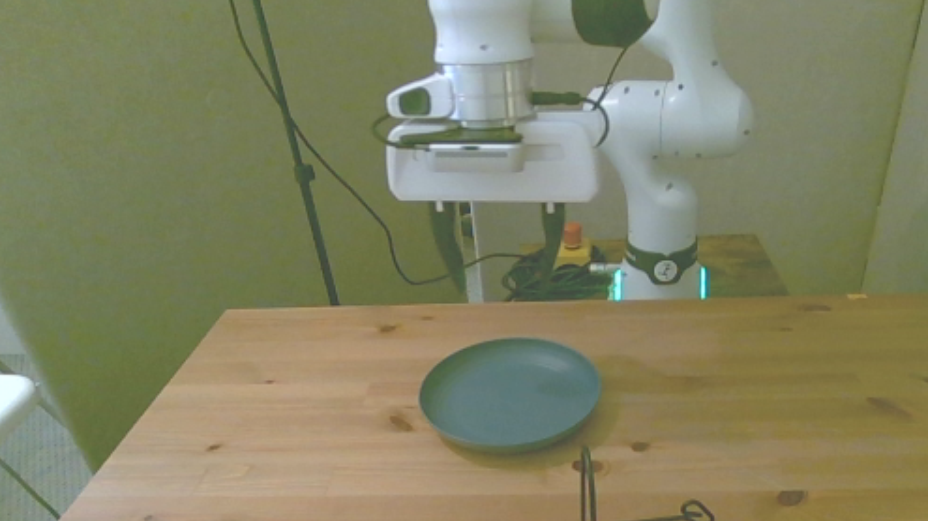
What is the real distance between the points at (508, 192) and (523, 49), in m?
0.125
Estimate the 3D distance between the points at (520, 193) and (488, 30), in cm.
14.4
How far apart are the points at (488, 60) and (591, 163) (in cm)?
12.6
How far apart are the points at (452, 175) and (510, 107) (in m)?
0.090
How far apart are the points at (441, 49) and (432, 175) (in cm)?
11.5
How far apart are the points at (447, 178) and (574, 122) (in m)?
0.132
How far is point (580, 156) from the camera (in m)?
0.660
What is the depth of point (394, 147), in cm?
68.1
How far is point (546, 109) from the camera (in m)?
0.659
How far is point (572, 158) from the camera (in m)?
0.662
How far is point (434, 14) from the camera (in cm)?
61.1
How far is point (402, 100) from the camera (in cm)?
64.7
